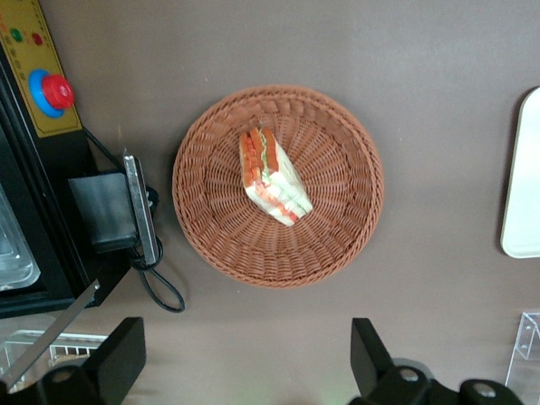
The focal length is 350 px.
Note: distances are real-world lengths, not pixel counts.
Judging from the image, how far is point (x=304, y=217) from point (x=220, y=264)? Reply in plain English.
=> Straight line: 0.144 m.
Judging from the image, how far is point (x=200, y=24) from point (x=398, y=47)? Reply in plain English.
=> Straight line: 0.268 m.
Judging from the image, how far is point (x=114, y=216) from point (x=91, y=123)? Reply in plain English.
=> Straight line: 0.149 m.
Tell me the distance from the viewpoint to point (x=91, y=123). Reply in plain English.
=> Roughly 0.523 m from the viewpoint.
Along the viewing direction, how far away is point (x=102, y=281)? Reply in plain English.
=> Close to 0.491 m.
